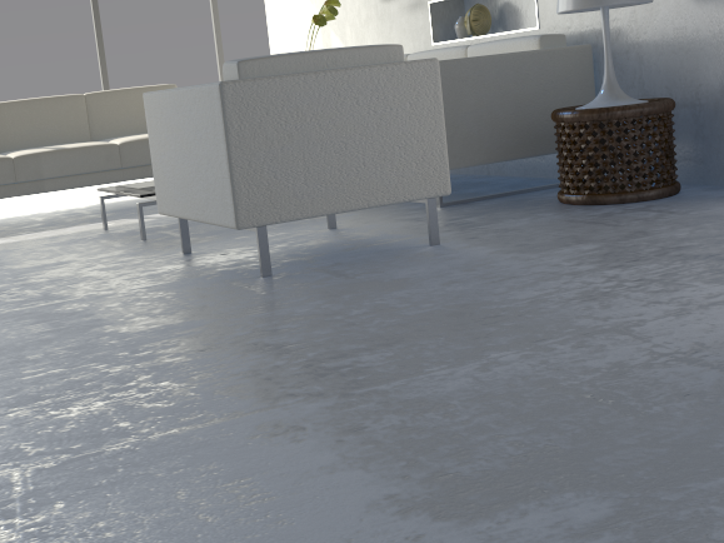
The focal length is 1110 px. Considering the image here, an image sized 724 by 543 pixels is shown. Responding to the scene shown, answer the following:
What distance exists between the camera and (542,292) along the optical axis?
2715 mm

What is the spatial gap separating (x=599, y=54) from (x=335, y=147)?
185cm

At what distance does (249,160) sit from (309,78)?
314 millimetres

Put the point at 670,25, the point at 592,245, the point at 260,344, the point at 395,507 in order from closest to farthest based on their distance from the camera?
the point at 395,507, the point at 260,344, the point at 592,245, the point at 670,25

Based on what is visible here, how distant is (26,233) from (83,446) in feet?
12.0

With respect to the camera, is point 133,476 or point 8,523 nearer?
point 8,523

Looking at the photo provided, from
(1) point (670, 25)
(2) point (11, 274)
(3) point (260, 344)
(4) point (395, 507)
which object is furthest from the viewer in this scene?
(1) point (670, 25)

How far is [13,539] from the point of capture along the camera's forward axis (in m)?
1.47

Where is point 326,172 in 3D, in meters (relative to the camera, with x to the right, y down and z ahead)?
(-0.11, -0.30, 3.37)

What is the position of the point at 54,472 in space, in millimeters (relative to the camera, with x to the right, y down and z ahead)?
(-485, 317, 1729)

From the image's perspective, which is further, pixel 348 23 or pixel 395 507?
pixel 348 23

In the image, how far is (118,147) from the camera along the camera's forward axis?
5.88 m

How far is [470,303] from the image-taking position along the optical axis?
267cm

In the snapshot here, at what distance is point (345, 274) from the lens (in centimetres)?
323

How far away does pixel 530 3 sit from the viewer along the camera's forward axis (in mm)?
5475

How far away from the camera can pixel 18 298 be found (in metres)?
3.41

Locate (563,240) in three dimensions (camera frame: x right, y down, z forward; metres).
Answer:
(0.61, -0.09, 3.43)

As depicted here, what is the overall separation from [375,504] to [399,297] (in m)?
1.37

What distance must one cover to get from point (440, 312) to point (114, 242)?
91.4 inches

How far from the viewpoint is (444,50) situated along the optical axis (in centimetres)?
540

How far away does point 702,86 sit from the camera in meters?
4.30

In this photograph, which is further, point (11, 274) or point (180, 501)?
point (11, 274)

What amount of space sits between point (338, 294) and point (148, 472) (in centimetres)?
130
